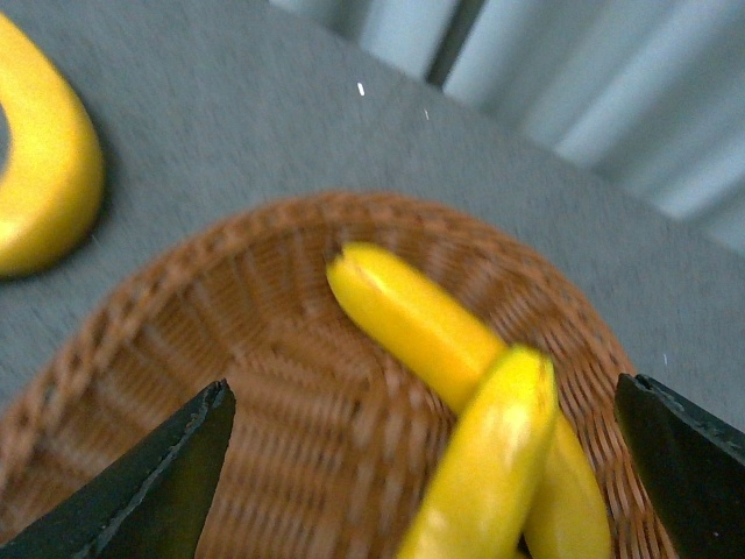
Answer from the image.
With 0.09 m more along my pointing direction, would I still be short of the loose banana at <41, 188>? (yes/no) Yes.
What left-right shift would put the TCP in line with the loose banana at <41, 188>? Looks like 16.6 cm left.
